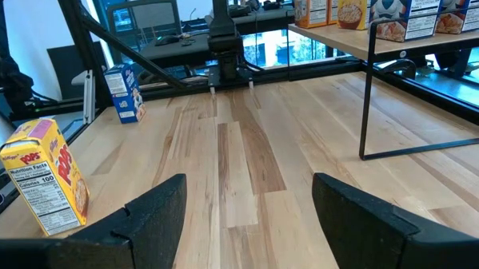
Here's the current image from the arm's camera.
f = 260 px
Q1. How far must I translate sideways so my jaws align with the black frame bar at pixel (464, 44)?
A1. My estimate is 26.1 centimeters right.

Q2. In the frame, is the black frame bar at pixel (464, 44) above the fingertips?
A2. Yes.

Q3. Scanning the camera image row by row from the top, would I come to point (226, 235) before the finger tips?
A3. No.

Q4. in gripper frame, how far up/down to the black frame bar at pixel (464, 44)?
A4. Shift 5.4 centimeters up.

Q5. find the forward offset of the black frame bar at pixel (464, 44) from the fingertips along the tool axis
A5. Roughly 22.3 centimeters ahead of the tips.

